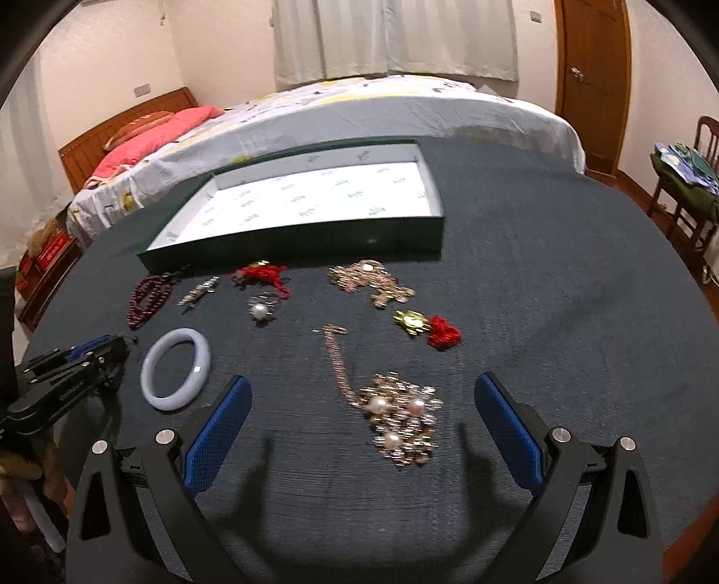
[request] Which of these is closer to the viewer: point (191, 448) or the gold-and-red charm located at (427, 326)?
[reply] Closer: point (191, 448)
[request] Along the viewing direction, how far away is point (259, 266)?
[reply] Roughly 22.6 cm from the viewpoint.
[request] depth from camera for point (299, 464)
[reply] Somewhere near 12.4 cm.
